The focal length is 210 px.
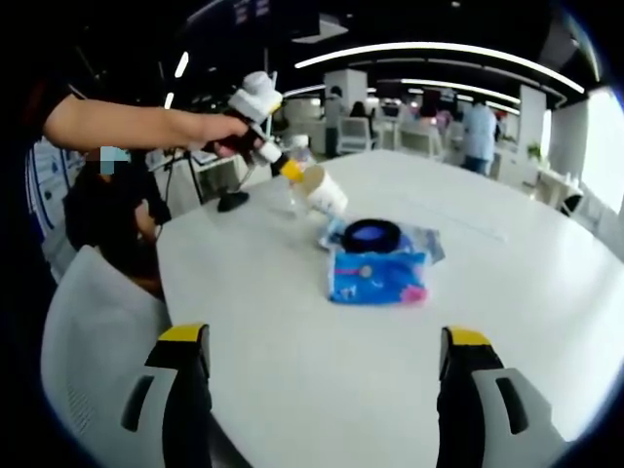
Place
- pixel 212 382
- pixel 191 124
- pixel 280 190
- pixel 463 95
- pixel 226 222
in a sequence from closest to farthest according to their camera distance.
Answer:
pixel 212 382, pixel 191 124, pixel 226 222, pixel 280 190, pixel 463 95

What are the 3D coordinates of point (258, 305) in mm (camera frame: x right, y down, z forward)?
(-87, 95, 264)

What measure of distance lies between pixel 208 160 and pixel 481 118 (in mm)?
2664

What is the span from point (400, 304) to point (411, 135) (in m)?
2.423

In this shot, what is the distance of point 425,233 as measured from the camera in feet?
1.163

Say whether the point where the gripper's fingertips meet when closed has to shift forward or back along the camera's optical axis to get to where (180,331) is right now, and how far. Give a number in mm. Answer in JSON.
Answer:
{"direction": "back", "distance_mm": 49}

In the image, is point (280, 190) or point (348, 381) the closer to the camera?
point (348, 381)

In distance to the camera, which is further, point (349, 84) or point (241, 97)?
point (349, 84)

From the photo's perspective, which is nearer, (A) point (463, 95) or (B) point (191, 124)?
(B) point (191, 124)

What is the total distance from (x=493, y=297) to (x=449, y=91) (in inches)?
134.21

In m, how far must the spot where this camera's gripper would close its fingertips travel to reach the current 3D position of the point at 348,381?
0.105

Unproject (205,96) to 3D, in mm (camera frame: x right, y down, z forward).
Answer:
(-2679, -3230, 3355)

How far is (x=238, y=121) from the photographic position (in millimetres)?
250

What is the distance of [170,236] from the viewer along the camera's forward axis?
43.4cm

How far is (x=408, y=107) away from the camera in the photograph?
2690mm

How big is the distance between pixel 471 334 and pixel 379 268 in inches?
7.95

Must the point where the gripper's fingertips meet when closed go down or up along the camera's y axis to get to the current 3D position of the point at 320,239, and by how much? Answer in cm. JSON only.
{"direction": "up", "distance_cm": 5.1}

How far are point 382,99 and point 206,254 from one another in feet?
12.209

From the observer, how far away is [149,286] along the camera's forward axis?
53.9 cm

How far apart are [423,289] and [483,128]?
2574mm

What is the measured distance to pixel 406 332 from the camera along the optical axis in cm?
21.5

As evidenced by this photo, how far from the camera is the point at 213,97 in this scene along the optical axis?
3.481 metres

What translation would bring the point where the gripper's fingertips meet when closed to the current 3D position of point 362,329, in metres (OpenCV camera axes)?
(0.037, 0.055, 0.100)

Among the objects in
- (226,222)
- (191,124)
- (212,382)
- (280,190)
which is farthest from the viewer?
(280,190)

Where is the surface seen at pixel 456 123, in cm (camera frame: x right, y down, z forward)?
(206.6, -174.4, 232.4)

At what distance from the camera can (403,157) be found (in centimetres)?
93.0

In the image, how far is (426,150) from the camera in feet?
6.573
